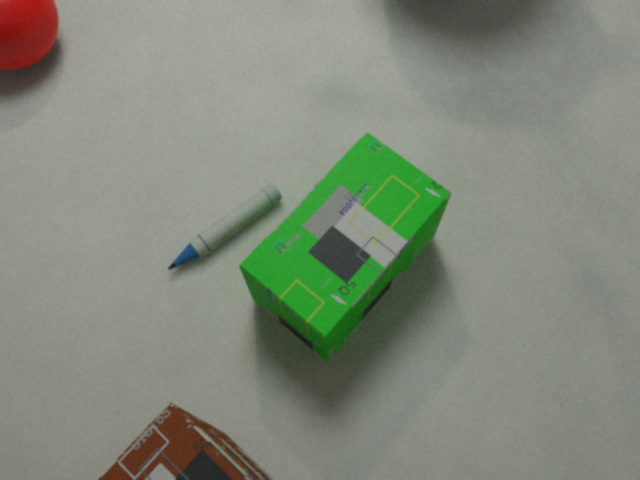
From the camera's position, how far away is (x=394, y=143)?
50.5cm

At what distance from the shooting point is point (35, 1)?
489 millimetres

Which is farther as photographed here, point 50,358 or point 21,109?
point 21,109

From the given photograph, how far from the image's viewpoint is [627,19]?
545 mm

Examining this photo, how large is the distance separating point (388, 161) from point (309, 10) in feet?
0.70

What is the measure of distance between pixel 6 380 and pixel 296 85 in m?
0.31

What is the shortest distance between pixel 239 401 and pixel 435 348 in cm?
13.9

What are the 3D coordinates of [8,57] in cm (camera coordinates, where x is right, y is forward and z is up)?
(-24.1, 49.6, 14.1)

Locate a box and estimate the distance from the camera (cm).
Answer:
(345, 245), 39.1 cm

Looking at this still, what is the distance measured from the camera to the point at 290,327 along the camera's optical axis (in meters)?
0.43

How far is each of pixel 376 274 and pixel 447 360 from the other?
0.10 m

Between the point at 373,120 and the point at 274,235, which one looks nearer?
the point at 274,235

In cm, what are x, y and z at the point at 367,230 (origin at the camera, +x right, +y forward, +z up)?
(2.9, 39.4, 0.6)

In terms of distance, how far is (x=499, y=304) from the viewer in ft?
1.49

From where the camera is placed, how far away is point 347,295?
1.245ft

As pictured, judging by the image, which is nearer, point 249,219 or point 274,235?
point 274,235

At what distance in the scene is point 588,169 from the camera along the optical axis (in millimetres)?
493

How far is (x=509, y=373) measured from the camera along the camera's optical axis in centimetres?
43.7
